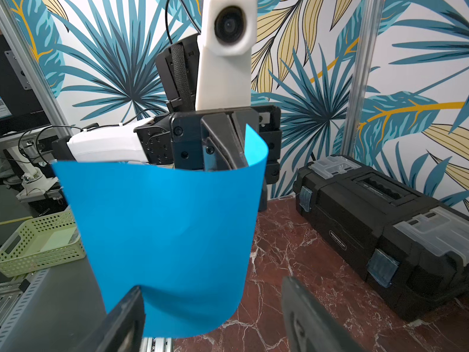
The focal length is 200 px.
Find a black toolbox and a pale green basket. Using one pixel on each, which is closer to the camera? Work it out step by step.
Black toolbox: at (394, 238), depth ≈ 41.0 cm
Pale green basket: at (39, 244), depth ≈ 81.8 cm
Comparison: 41.0 < 81.8
Answer: black toolbox
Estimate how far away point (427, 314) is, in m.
0.442
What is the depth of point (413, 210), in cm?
45.0
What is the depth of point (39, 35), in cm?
54.8
